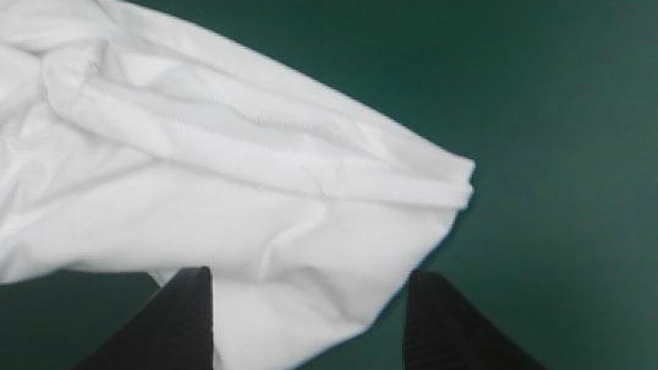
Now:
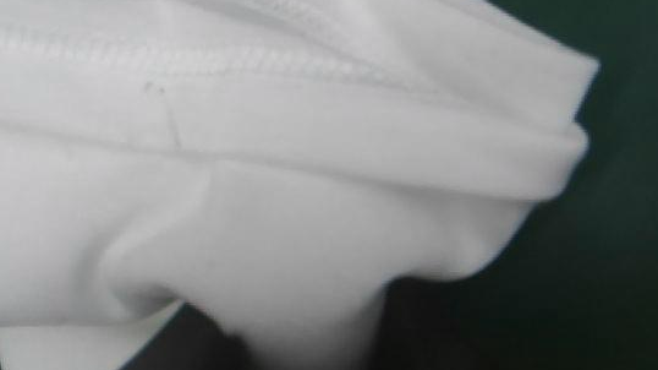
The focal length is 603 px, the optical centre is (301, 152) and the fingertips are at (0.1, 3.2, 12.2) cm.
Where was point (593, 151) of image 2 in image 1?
[477, 191]
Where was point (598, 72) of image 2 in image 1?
[475, 166]
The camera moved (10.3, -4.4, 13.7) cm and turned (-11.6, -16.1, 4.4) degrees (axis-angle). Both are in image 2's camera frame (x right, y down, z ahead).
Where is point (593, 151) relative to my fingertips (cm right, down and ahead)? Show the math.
Same point in image 1: (477, 191)
Lens distortion: small
Without the rotation = (477, 191) rotated by (11.6, 16.1, -4.4) degrees = (685, 41)
Shift in y = 41 - 151 = -110 px
Pixels from centre = 41 - 152 = -111 px
Depth = (focal length * move down - pixels from centre * move ahead) / shift = (603 * (-4.4) - (-111) * 13.7) / (-110) = (-2653.2 - (-1520.7)) / (-110) = -1132.5 / (-110) = 10.3 cm
Right of the camera = (x - centre x) * depth / focal length = (593 - 301) * 10.3 / 603 = 5.0 cm
Down from the camera = (y - centre y) * depth / focal length = (151 - 152) * 10.3 / 603 = 0.0 cm
Offset = (right, down, depth) - fingertips = (5.0, 0.0, 10.3) - (0.1, 3.2, 12.2) = (4.9, -3.2, -1.9) cm
Between the fingers? no
